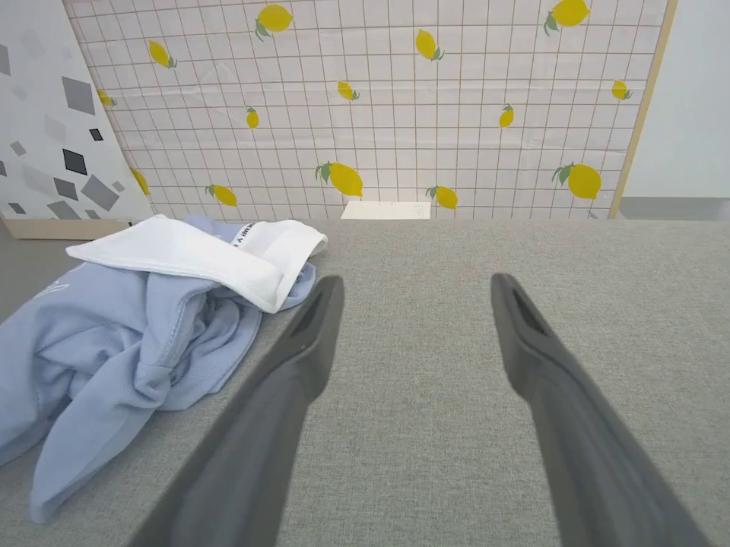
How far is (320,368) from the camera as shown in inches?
3.36

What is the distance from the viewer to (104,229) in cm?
116.7

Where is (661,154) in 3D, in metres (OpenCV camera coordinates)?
(0.830, -0.334, 0.927)

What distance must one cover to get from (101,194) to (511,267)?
118.3cm

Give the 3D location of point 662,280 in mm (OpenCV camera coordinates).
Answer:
(260, 7, 294)

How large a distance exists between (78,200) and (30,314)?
3.738 ft

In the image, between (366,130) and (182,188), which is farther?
(182,188)

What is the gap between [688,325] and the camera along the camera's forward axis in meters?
0.250

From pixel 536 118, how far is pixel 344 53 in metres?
0.441

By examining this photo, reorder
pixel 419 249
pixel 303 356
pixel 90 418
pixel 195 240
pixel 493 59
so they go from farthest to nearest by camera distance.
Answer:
pixel 493 59 → pixel 419 249 → pixel 195 240 → pixel 90 418 → pixel 303 356

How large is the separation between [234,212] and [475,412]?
3.190 feet

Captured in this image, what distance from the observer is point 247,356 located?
11.03 inches

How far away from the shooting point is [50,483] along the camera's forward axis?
197mm

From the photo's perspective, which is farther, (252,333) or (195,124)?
(195,124)

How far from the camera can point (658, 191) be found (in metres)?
0.988

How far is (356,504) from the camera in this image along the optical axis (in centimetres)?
19.2

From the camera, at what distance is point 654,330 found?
250 millimetres

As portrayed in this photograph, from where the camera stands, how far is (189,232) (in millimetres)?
278

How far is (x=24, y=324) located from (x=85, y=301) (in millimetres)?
30

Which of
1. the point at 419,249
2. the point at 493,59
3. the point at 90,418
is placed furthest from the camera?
the point at 493,59

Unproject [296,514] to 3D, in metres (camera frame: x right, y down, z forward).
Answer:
(-0.035, 0.122, 0.193)

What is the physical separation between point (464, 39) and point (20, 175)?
126.4 cm
